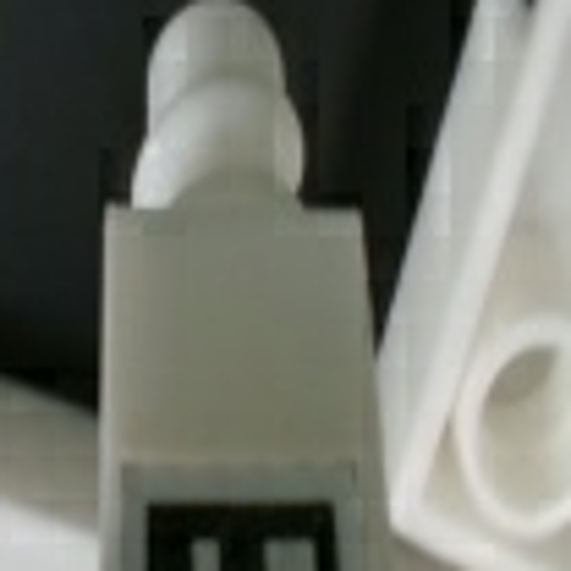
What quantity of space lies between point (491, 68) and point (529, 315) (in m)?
0.032

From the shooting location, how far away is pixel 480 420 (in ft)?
0.679

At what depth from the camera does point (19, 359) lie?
0.222m

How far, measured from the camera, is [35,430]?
0.217m

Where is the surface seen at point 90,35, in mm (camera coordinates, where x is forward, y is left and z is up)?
(202, 46, 33)

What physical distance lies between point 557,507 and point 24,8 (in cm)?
13.9

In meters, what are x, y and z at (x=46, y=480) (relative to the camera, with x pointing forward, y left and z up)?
(0.209, 0.059, -0.027)

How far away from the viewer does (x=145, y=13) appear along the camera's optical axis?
201 mm

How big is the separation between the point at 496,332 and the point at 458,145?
0.025 metres

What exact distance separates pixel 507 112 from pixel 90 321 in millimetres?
106

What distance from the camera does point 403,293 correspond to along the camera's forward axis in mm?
218

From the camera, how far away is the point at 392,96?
21.0 cm

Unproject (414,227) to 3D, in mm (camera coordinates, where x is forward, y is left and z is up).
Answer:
(219, -32, 8)

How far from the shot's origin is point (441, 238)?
20.1 centimetres

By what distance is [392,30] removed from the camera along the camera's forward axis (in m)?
0.206

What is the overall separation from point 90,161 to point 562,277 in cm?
11.4

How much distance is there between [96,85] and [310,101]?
51 mm

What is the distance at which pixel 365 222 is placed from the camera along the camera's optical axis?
0.218m
